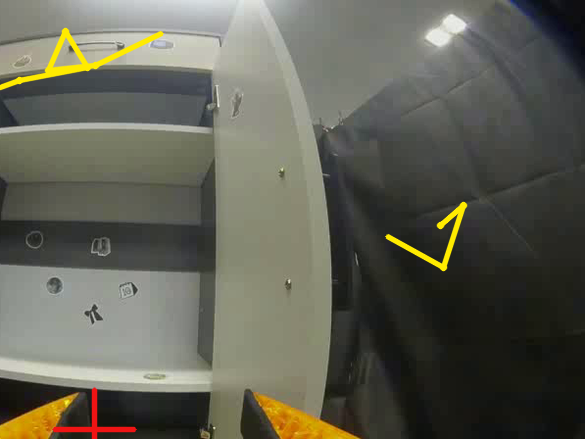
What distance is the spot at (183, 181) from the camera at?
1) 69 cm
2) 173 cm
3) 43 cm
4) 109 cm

1

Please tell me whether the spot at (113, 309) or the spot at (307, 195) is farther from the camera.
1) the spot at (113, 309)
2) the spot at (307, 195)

1

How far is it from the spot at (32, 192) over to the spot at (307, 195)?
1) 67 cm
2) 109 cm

1

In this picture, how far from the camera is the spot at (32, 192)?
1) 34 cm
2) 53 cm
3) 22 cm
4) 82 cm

2

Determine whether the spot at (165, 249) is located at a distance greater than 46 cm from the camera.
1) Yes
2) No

1

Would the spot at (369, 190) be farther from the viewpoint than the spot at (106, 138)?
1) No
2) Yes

2

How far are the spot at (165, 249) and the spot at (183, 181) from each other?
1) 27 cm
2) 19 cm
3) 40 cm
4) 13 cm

2

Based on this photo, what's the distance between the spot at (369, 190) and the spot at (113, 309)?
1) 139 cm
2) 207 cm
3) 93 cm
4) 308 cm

3

